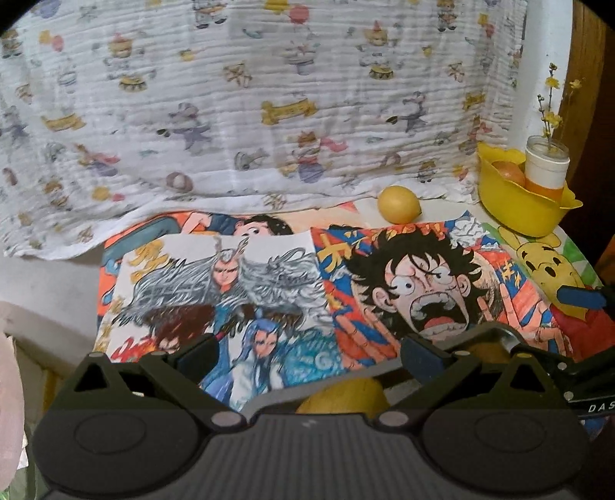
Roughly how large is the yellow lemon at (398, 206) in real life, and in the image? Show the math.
Real size ≈ 5.8 cm
Edges: (389, 186), (407, 223)
Size in the image = √((407 - 389)² + (223 - 186)²) = 41 px
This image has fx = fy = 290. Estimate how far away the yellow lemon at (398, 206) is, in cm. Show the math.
Depth = focal length · real size / size in the image = 290 · 5.8 / 41 = 41.0 cm
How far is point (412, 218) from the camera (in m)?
0.39
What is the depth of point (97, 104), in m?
0.24
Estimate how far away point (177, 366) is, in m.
0.10
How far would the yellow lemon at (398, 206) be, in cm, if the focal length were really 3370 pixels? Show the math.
Depth = focal length · real size / size in the image = 3370 · 5.8 / 41 = 476.7 cm
